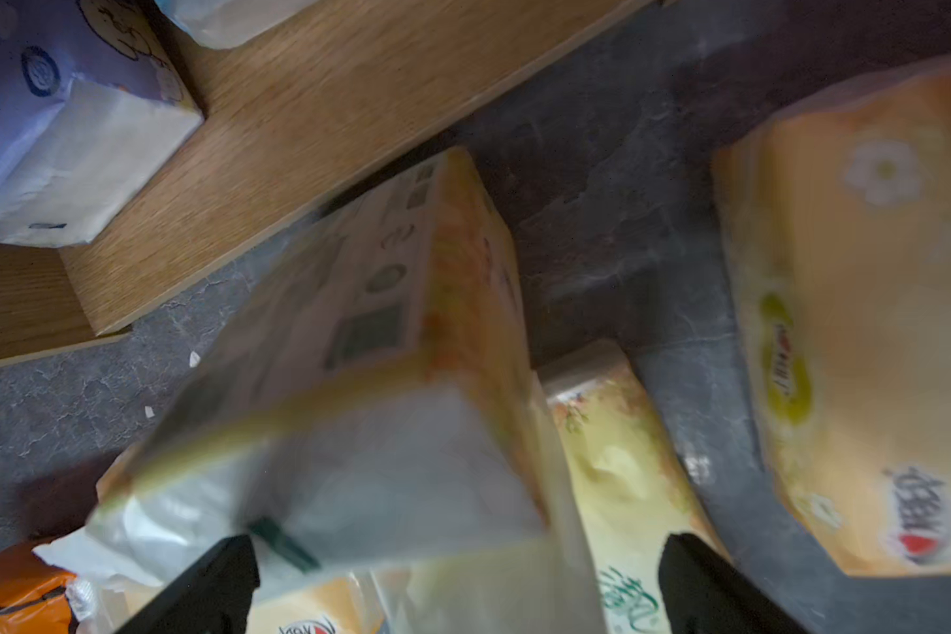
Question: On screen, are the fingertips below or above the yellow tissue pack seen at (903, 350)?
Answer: Below

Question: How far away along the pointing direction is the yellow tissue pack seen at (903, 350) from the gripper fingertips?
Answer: ~3.2 cm

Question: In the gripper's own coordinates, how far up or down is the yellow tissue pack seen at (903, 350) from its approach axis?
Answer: 3.1 cm up

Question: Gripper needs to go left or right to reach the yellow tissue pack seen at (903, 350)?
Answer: Right

